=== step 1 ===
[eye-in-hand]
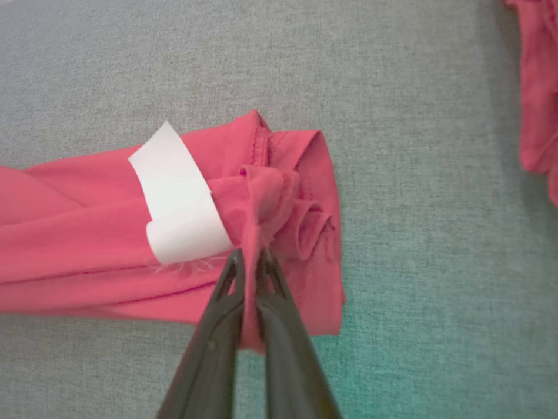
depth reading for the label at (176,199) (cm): 11
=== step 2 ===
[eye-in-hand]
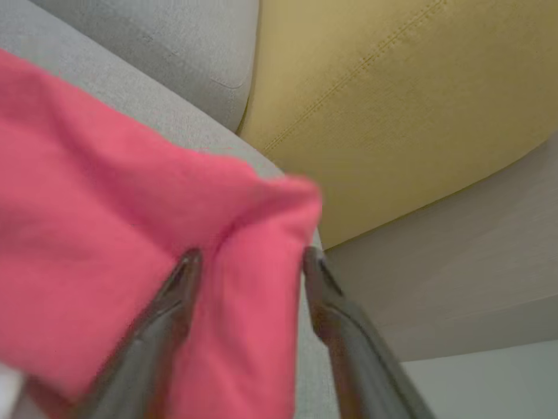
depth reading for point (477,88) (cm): 35
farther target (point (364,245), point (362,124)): point (364,245)
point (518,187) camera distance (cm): 44
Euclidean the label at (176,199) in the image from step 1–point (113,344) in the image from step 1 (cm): 9
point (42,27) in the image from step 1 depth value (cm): 23
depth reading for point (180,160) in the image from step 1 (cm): 13
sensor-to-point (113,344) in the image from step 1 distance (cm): 13
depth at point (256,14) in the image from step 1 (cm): 18
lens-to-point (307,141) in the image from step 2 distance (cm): 41
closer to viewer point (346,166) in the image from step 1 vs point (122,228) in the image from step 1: point (122,228) in the image from step 1
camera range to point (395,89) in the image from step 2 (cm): 35
